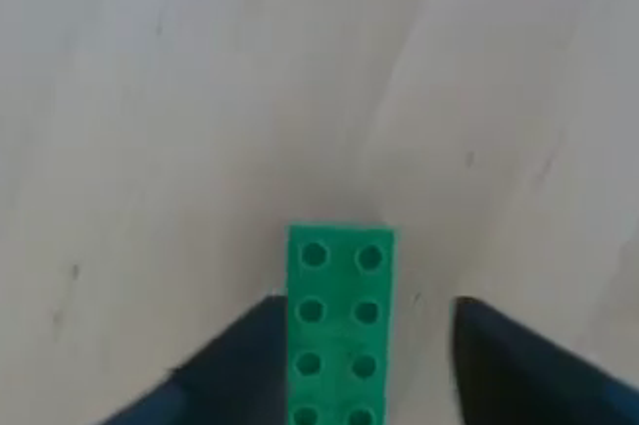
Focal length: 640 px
The green block — how much sideways and how much up or down to line up?
[A] 0.2 centimeters left, 5.0 centimeters down
[B] 0.2 centimeters left, 5.0 centimeters up
=> A
Estimate depth: the green block.
[A] 4.0 centimeters
[B] 8.5 centimeters
[C] 39.1 centimeters
[D] 18.2 centimeters
=> D
